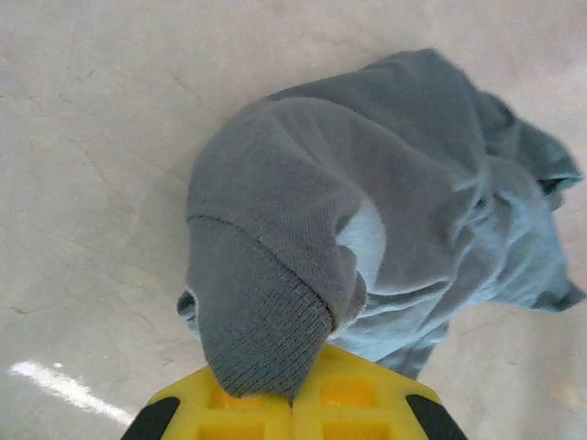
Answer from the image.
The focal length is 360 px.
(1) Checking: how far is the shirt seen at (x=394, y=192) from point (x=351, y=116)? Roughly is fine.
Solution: Best guess: 2 inches.
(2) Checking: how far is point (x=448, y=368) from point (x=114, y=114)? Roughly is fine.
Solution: Best guess: 14 inches.
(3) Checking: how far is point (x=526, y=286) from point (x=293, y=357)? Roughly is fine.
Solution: Best guess: 15 inches.
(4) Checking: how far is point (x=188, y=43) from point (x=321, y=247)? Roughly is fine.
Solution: Best guess: 8 inches.
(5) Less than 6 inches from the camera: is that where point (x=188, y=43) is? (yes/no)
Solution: no
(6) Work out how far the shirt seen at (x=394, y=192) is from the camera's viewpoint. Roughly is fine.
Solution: Around 8 inches.
